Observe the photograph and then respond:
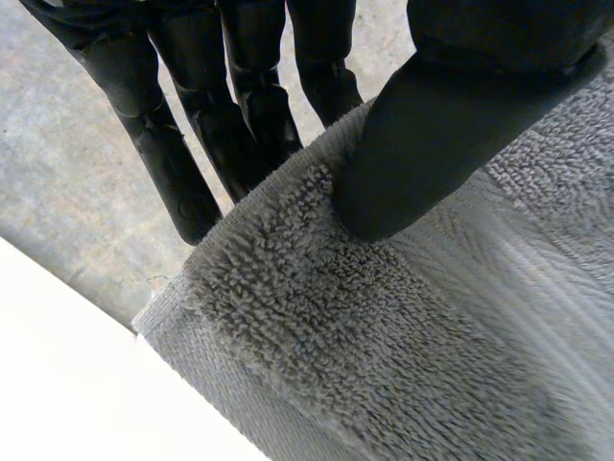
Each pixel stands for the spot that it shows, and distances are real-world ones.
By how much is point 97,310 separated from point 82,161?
0.796ft

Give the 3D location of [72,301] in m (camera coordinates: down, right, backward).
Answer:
(0.105, -0.366, -0.581)

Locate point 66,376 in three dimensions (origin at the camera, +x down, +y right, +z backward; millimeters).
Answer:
(172, -292, -451)

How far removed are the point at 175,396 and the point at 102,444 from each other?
0.086 m

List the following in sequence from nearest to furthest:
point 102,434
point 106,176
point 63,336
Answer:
point 102,434 < point 63,336 < point 106,176

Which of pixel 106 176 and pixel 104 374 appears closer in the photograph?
pixel 104 374

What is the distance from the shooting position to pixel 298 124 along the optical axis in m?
0.673

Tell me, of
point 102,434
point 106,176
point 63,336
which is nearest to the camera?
point 102,434

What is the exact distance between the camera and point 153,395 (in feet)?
1.562

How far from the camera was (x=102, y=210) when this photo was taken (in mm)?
602

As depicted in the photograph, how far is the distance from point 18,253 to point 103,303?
0.490 ft

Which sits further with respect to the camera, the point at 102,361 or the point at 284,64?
the point at 284,64

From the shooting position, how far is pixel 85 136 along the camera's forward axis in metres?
0.564

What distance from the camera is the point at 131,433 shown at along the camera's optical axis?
1.460ft

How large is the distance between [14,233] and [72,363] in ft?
0.792

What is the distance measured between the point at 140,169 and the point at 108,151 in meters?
0.052

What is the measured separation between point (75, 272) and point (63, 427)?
29.4 cm

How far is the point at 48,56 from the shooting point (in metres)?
0.520

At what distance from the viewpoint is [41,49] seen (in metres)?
0.515

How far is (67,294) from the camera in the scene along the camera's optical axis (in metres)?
0.585

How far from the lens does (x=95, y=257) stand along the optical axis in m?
0.619

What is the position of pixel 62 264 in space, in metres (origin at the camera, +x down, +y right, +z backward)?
(0.050, -0.397, -0.606)

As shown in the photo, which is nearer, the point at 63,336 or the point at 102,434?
the point at 102,434
